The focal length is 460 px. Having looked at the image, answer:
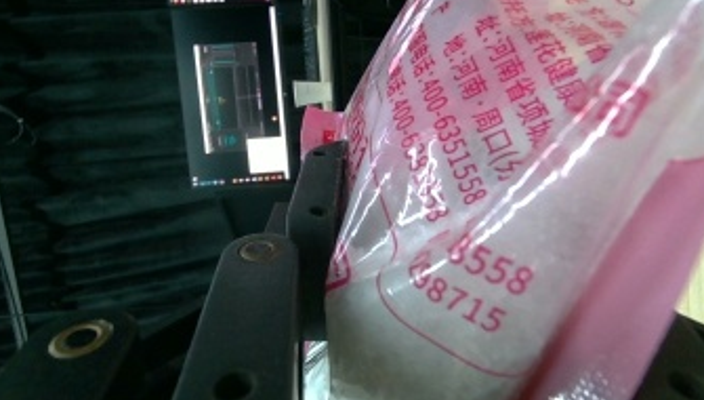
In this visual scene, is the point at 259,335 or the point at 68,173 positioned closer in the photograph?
the point at 259,335

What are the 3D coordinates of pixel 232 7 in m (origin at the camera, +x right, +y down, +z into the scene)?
(-0.461, -0.745, 1.752)

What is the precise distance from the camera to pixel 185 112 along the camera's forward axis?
183.9 cm

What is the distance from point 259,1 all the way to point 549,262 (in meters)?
1.906

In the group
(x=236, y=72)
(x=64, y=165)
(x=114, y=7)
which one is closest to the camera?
(x=236, y=72)

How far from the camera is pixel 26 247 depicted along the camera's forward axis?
7.401 ft

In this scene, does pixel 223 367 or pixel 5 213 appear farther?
pixel 5 213

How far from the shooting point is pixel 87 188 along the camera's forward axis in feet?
7.253

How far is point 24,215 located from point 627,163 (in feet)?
8.826

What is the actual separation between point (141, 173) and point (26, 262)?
0.717 meters

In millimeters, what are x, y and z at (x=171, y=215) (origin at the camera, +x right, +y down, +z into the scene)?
(-871, 74, 2250)

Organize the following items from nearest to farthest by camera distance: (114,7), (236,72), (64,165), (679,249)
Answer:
(679,249), (236,72), (114,7), (64,165)

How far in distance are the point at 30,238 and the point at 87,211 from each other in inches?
11.95

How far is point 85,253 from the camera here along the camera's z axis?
2.279 meters

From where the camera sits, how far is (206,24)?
1.765 metres

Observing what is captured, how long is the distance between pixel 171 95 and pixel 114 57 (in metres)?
0.295

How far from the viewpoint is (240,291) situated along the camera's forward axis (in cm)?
7.0

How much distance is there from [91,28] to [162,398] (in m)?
2.419

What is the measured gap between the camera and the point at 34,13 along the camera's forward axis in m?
2.032

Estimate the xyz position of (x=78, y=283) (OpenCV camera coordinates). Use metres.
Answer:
(-1.339, 0.406, 2.308)

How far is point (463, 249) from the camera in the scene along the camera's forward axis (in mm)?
63

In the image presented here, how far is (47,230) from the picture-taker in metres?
2.246
